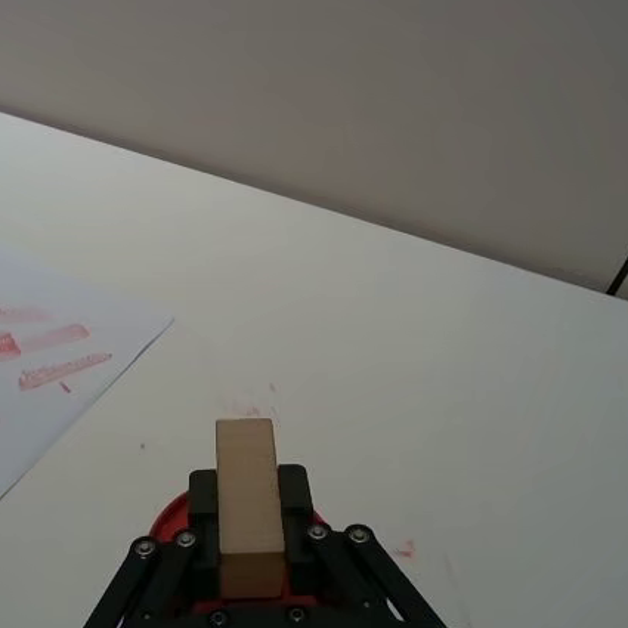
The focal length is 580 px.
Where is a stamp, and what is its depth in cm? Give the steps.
Pixel: (248, 463)
Edge pixels: (217, 510), (279, 507)
Apparent size = √((279 − 217)² + (510 − 507)²) = 62 px
Actual size ≈ 1.6 cm
Depth = focal length × actual size / apparent size = 580 × 1.6 / 62 = 15.0 cm
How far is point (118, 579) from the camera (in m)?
0.13
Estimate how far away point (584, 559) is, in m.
0.22
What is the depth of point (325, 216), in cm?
38.9
